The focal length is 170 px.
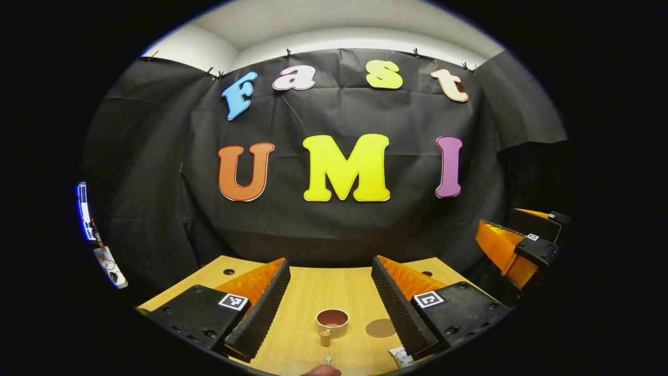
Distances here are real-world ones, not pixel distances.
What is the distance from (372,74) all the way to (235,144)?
2.202ft

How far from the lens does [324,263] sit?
0.589m

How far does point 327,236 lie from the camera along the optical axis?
0.574 m

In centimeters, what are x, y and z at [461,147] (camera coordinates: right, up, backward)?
(54.8, 21.8, -53.0)

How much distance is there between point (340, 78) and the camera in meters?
0.542

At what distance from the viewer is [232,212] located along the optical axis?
573 mm

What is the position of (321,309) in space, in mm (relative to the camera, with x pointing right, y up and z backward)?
(-31, -355, -340)

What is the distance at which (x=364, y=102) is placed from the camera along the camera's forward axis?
0.546 m

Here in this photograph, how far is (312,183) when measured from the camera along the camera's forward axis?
1.856ft

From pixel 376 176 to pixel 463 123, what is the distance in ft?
1.702

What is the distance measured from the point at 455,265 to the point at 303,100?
103.4 centimetres

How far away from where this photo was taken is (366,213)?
568 millimetres

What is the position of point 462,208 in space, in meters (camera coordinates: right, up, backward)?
(0.549, -0.080, -0.551)

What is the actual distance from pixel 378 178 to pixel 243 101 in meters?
0.695

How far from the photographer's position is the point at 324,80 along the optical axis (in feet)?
1.796

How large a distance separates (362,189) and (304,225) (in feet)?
0.813

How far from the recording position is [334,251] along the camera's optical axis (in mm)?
582

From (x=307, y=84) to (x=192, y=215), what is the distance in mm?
823
